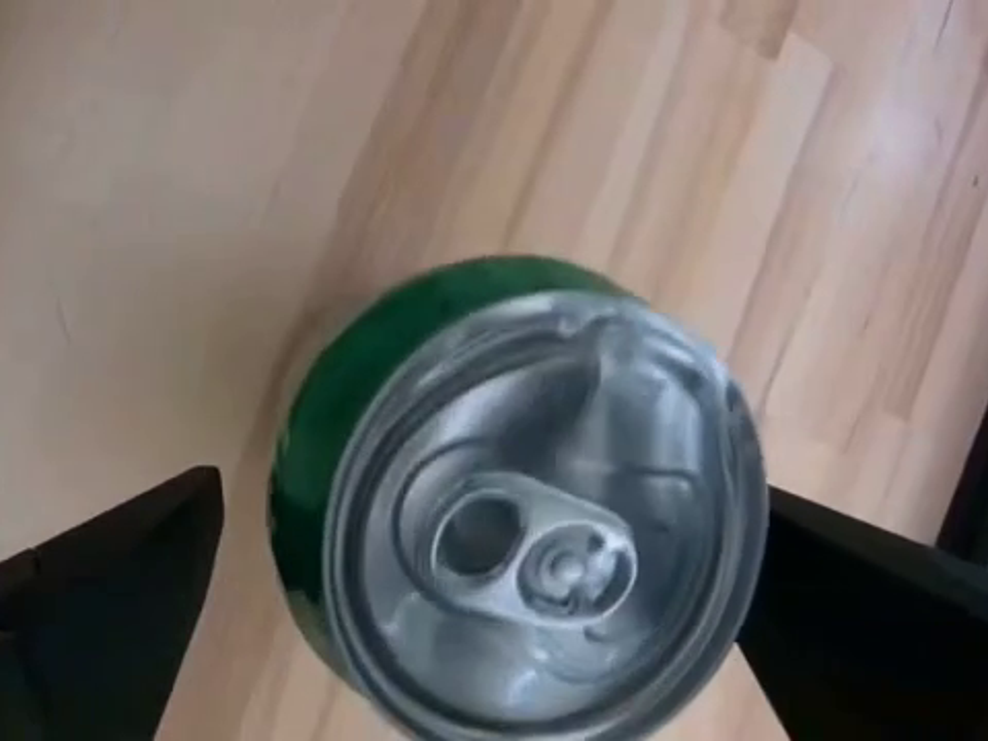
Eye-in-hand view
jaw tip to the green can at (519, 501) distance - 3.4cm.
